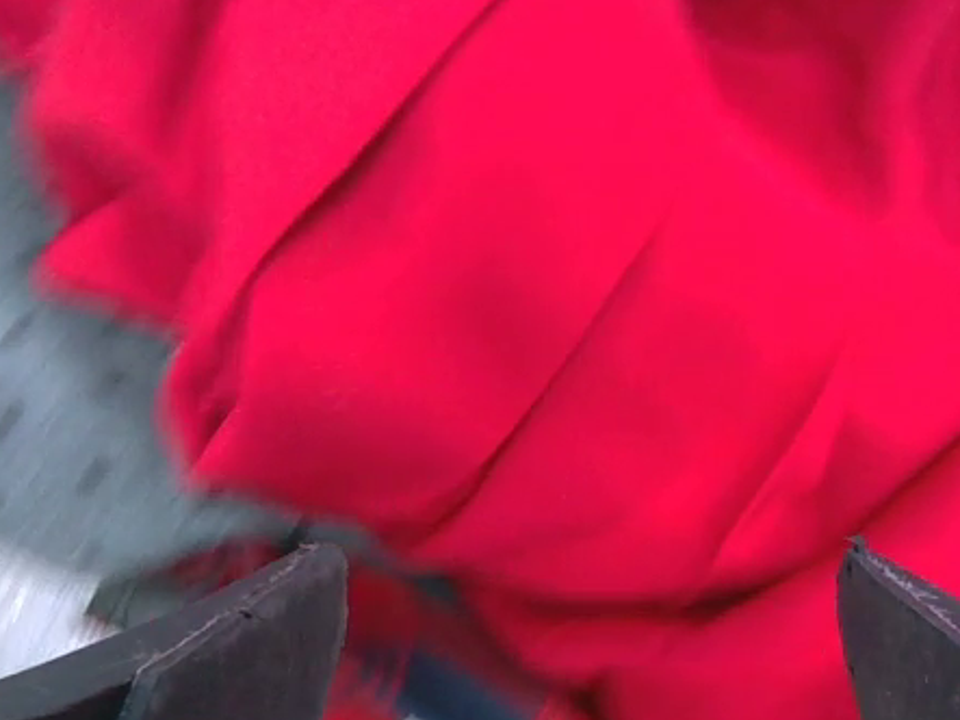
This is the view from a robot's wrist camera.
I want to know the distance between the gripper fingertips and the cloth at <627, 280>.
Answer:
61 millimetres
